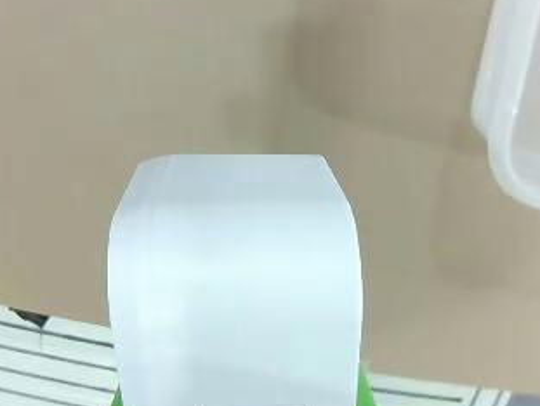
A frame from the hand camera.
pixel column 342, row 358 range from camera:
4.3in
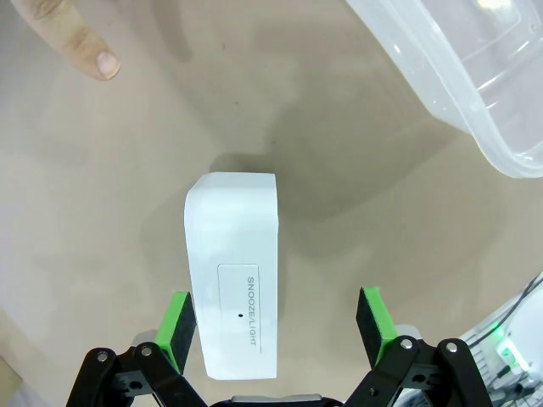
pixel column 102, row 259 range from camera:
9.5in
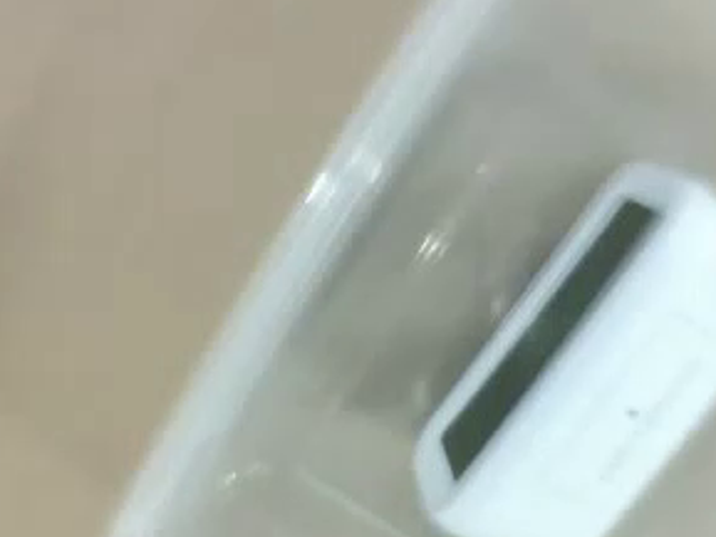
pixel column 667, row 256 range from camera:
9.9in
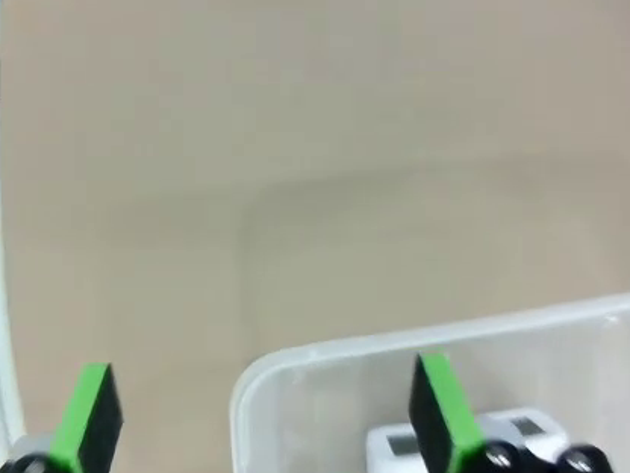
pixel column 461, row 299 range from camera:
16.0in
